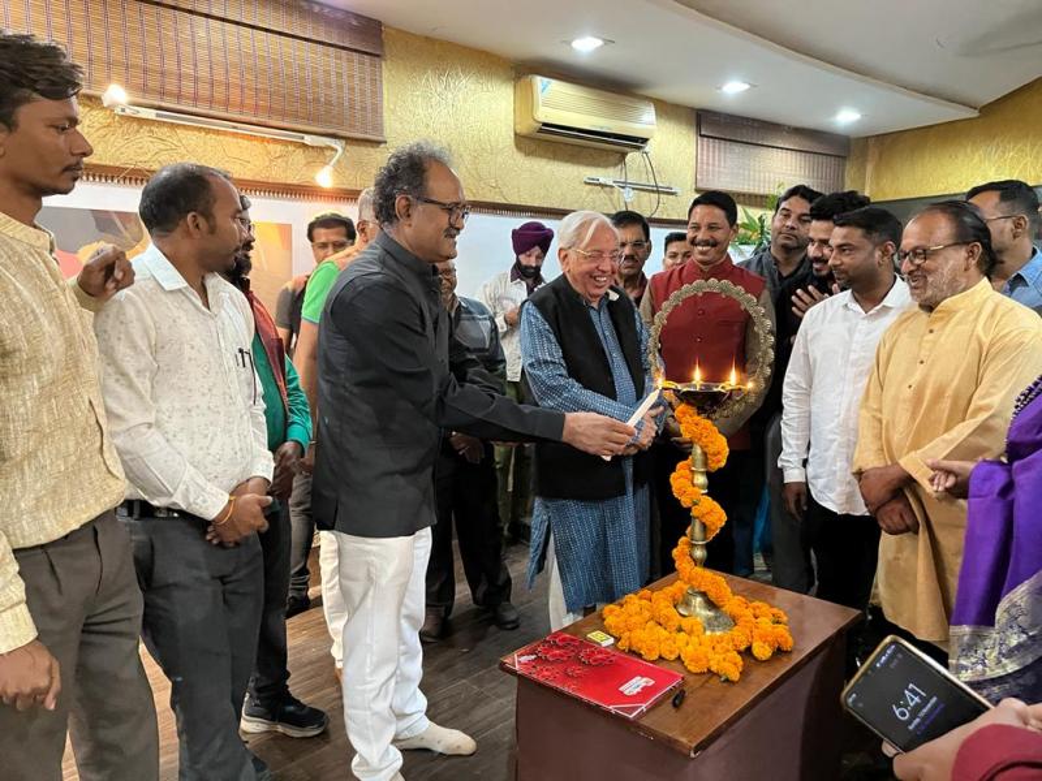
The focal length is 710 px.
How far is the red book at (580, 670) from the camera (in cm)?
147.2
